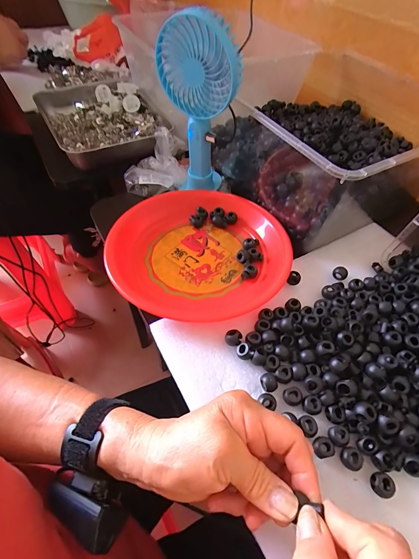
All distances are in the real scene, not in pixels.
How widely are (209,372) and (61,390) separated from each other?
0.141 metres

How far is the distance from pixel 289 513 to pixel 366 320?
0.709ft

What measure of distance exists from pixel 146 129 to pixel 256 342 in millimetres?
452

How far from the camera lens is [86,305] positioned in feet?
3.994

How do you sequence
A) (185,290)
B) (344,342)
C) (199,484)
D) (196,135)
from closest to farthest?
1. (199,484)
2. (344,342)
3. (185,290)
4. (196,135)

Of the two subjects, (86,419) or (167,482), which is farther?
(86,419)

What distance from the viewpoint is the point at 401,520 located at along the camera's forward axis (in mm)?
228

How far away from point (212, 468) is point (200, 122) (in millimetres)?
377

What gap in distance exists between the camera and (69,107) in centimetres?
59.4

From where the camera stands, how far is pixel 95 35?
0.672 meters

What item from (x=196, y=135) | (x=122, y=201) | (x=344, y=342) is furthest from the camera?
(x=122, y=201)

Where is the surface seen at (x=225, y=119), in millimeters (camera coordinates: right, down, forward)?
(24, -252, 462)

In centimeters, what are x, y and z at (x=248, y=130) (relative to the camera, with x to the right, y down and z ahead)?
(6.2, -23.6, 46.5)

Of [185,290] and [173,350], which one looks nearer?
[173,350]

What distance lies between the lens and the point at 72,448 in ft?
0.748

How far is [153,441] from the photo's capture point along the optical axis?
0.689 ft

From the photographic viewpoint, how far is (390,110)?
1.659 feet

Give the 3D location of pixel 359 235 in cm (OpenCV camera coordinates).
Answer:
(22.2, -6.5, 43.3)

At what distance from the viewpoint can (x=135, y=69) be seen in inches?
29.16

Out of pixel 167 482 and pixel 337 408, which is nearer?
pixel 167 482

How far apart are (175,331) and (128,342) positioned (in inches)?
32.67

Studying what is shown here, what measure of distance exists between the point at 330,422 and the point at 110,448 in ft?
0.631

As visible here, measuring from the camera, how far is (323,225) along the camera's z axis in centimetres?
36.5
